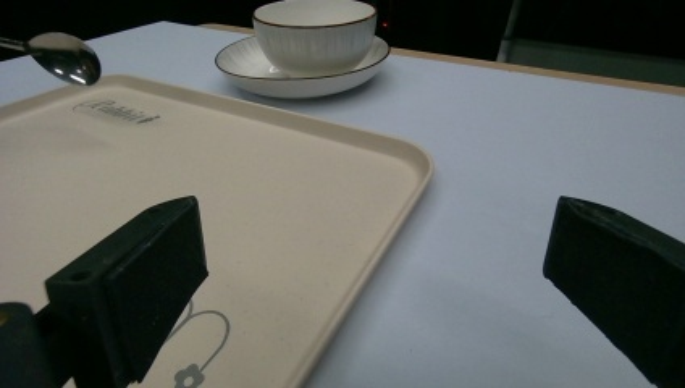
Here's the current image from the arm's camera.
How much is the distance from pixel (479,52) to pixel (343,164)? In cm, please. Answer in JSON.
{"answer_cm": 163.4}
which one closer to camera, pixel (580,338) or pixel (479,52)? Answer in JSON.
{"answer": "pixel (580,338)"}
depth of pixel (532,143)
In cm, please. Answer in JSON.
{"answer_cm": 26.3}
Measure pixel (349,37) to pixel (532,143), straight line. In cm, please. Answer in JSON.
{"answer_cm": 16.8}
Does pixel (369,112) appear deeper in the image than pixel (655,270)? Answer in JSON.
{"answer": true}
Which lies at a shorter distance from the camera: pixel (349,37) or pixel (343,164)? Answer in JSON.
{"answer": "pixel (343,164)"}
